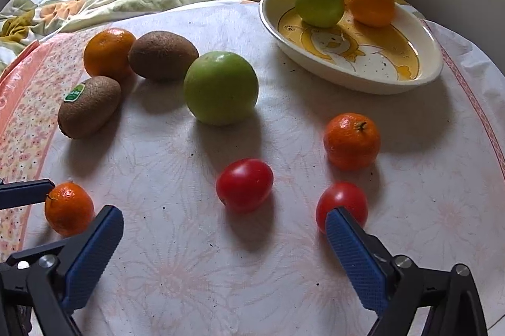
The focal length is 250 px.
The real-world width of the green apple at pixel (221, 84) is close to 5.0cm.
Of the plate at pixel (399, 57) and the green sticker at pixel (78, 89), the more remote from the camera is the plate.
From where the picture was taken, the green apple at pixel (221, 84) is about 15.2cm away.
